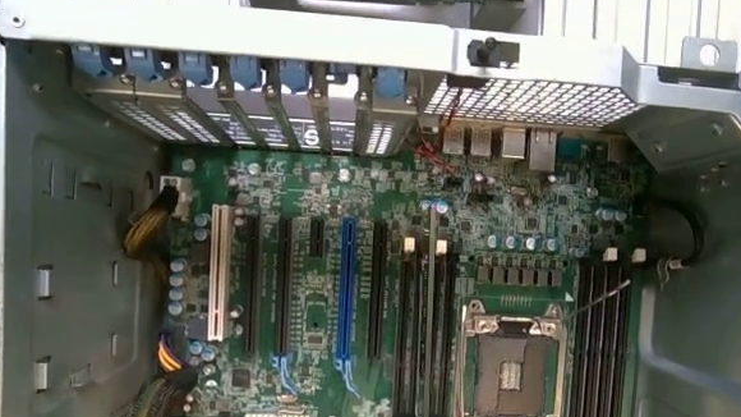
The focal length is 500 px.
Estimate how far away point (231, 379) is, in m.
0.334
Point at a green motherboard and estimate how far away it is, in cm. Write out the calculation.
Location: (327, 244)
Endpoints: (166, 327), (572, 317)
Size in pixels = sqrt((572 - 166)^2 + (327 - 317)^2) = 406 px
Physical size: about 27.4 cm
Distance = focal length * physical size / size in pixels = 500 * 27.4 / 406 = 33.7 cm
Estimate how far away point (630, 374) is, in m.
0.355
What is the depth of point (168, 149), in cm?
32.2
